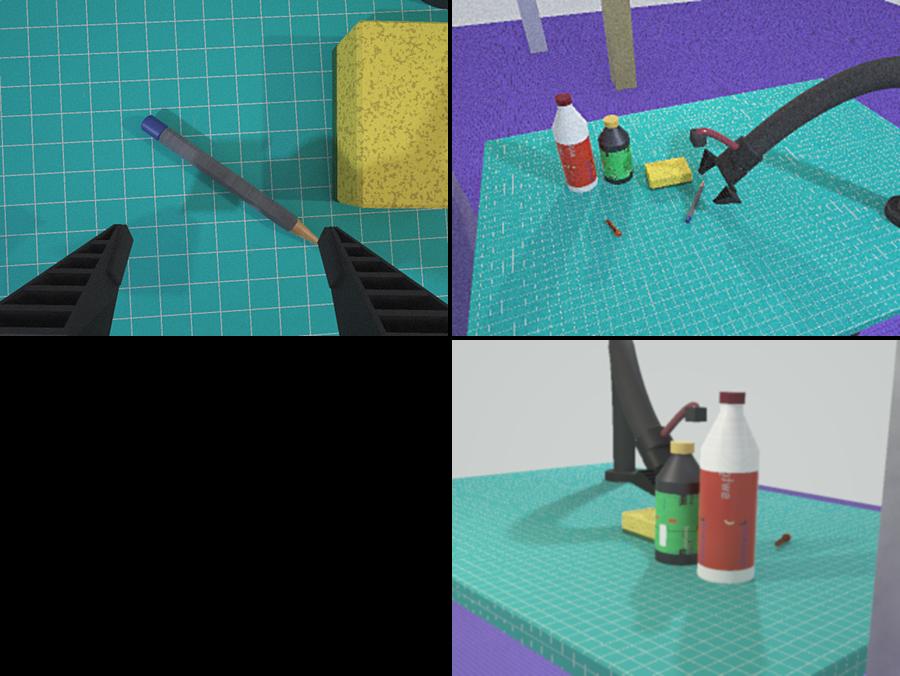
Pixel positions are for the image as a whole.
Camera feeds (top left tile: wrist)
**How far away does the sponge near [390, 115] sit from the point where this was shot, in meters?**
0.130 m

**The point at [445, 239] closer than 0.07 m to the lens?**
no

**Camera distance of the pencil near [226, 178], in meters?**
0.149 m

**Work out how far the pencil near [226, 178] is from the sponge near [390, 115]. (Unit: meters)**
0.089 m

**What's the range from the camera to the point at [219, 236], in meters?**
0.158 m

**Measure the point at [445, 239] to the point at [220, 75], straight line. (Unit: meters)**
0.170 m

